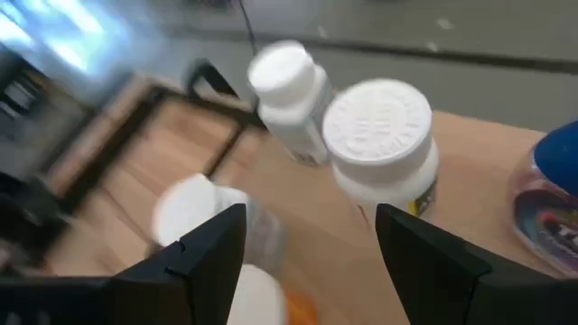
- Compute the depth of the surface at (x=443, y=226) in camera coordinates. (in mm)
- Roughly 176 millimeters.
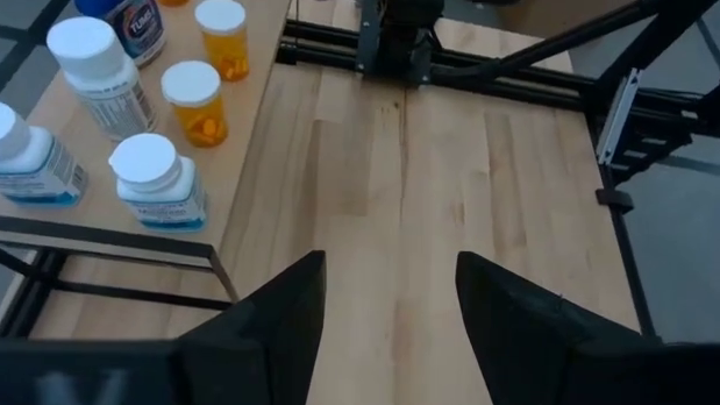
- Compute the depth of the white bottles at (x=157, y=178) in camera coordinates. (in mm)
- Roughly 245 millimeters.
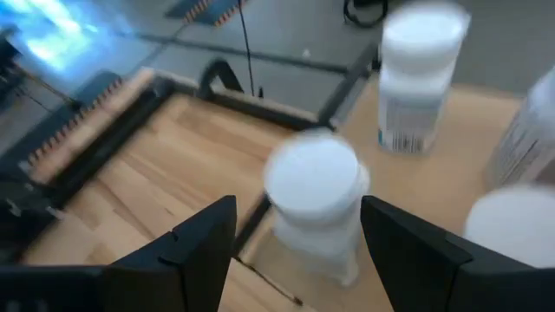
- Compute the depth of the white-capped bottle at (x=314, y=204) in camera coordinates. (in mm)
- Roughly 108 millimeters.
